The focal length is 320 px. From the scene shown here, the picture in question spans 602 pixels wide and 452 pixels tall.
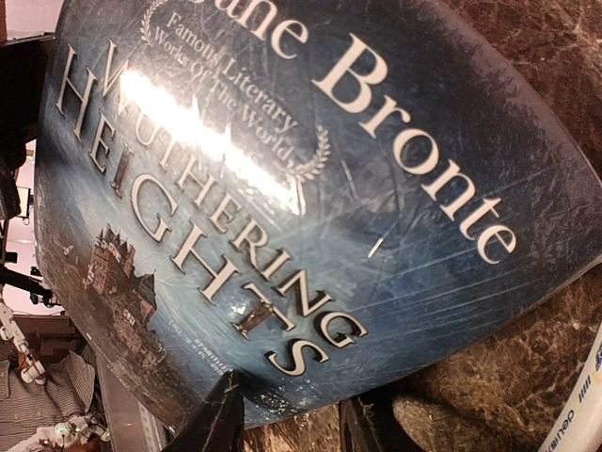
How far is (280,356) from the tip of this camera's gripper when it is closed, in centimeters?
2.6

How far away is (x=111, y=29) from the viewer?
63 millimetres

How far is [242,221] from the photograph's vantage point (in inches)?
2.56

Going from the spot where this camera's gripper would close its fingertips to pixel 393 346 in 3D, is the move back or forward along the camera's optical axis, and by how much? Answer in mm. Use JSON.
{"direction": "back", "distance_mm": 31}

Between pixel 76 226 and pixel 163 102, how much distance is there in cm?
7.2

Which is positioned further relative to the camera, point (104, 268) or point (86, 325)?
point (86, 325)

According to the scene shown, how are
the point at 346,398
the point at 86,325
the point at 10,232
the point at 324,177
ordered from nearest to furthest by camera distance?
the point at 324,177 → the point at 346,398 → the point at 86,325 → the point at 10,232

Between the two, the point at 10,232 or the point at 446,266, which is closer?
the point at 446,266

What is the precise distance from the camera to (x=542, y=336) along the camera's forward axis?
2.13 inches

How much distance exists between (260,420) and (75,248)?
0.318 feet

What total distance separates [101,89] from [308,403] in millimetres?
103

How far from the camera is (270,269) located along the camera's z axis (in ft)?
0.22

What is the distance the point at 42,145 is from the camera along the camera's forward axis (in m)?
0.10

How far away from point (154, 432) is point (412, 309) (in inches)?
12.42

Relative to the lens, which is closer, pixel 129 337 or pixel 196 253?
pixel 196 253

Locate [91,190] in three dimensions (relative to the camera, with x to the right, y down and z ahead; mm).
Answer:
(-64, -11, 88)

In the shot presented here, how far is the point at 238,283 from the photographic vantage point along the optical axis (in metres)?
0.07

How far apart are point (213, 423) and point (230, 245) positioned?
44 millimetres

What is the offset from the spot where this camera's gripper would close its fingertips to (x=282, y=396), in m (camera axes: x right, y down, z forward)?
(-0.003, -0.003, -0.009)

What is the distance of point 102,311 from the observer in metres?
0.12

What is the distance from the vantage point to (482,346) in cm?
6.5

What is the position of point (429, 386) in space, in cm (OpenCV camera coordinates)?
(3.7, 4.3, 7.5)

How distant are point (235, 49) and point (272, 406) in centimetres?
9.5

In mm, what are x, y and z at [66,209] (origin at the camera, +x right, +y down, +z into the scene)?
(-87, -6, 103)

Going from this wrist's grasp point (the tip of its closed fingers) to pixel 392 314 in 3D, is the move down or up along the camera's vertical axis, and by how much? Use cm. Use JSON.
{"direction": "up", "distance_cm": 3.4}

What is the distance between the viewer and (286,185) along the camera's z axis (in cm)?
5.9

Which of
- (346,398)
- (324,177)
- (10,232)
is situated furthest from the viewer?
(10,232)
